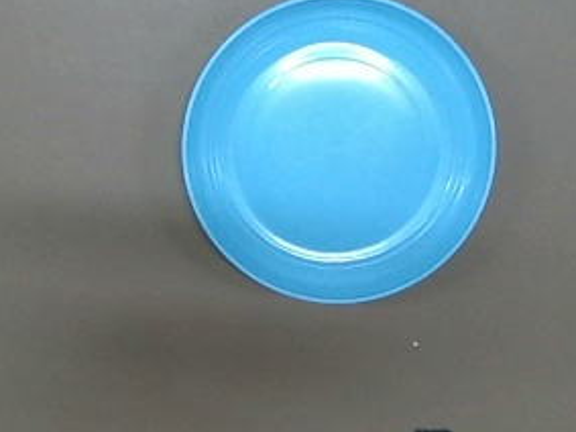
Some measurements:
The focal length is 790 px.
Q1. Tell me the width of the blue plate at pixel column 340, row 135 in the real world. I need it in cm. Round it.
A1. 20

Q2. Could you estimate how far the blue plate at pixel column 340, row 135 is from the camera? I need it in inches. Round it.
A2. 20

